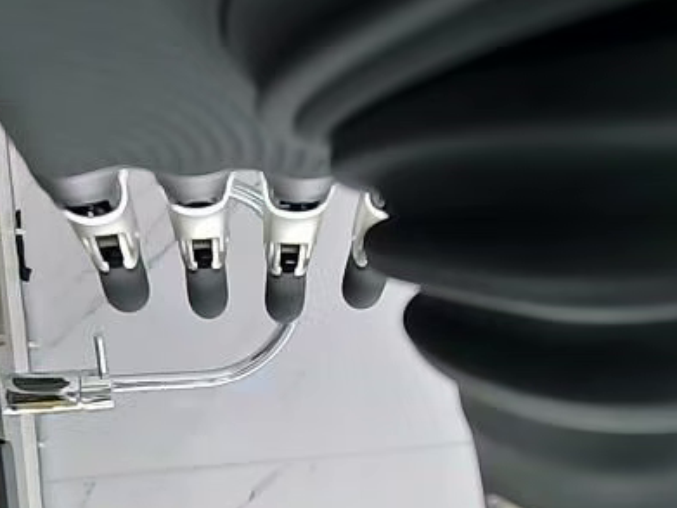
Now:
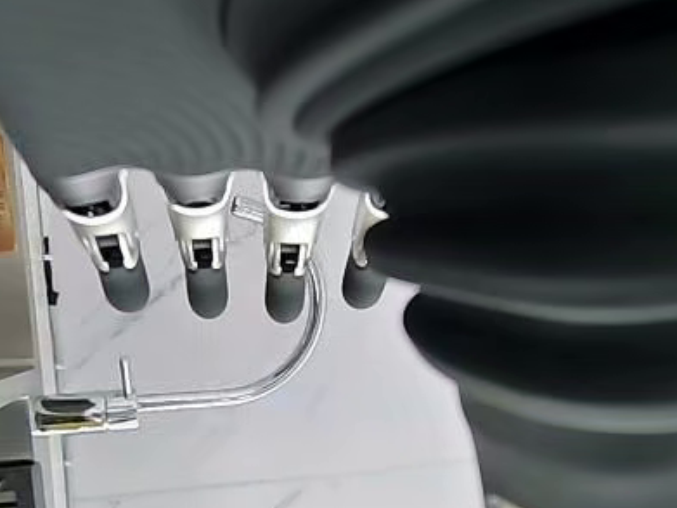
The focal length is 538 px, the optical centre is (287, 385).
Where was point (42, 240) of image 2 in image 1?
[13, 213]
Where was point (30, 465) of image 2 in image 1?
[1, 445]
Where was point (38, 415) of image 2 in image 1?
[9, 393]
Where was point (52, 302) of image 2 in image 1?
[25, 278]
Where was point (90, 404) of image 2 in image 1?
[64, 383]
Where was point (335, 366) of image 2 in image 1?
[314, 348]
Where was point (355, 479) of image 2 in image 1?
[334, 462]
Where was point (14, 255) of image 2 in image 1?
out of view
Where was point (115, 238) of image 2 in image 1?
on the gripper
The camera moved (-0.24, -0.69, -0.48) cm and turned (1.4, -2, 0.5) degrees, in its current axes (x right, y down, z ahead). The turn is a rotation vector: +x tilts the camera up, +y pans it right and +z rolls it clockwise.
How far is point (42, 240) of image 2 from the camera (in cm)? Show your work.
Same point in image 1: (13, 213)
Lens distortion: small
With the camera's turn undone = (13, 213) rotated by (-1.4, 2, -0.5) degrees = (37, 232)
Shift in y = 232 - 240 = -8 px, too small to triangulate
Estimated depth: about 57.0 cm
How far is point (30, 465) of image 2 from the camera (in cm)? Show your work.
Same point in image 1: (1, 445)
Lens distortion: small
With the camera's turn undone = (1, 445) rotated by (-1.4, 2, -0.5) degrees = (24, 460)
Shift in x = 24 - 30 = -6 px, too small to triangulate
Estimated depth: about 49.9 cm
